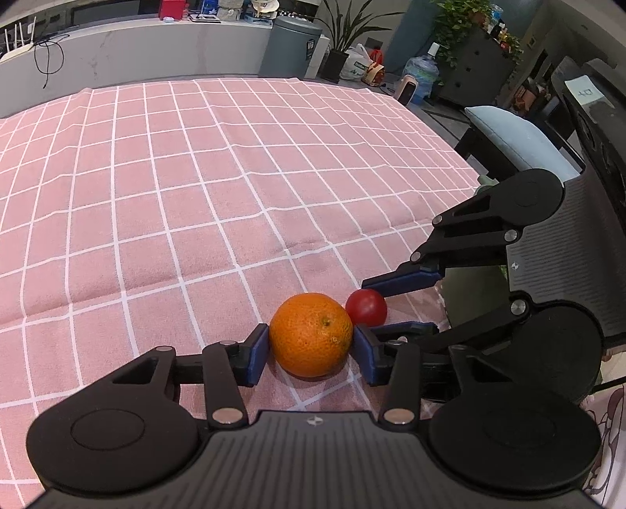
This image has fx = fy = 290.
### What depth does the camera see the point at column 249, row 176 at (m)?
approximately 0.253 meters

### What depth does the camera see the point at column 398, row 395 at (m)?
approximately 0.068 meters

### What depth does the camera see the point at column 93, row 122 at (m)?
approximately 0.234 meters

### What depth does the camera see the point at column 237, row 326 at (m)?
approximately 0.170 meters

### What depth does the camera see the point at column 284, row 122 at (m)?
approximately 0.334 meters

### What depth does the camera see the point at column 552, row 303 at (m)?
approximately 0.091 meters

